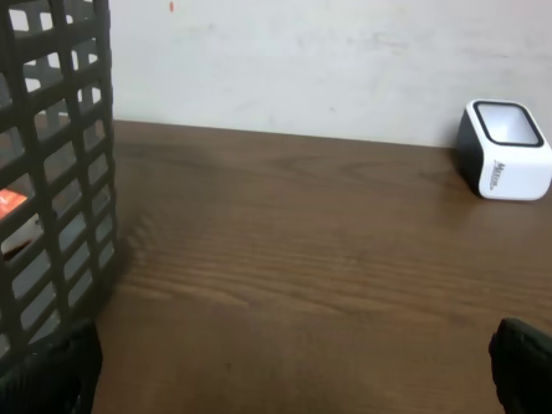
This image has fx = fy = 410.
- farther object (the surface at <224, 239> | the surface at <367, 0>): surface at <367, 0>
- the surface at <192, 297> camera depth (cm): 33
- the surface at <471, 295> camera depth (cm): 34
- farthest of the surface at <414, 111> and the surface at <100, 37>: surface at <414, 111>
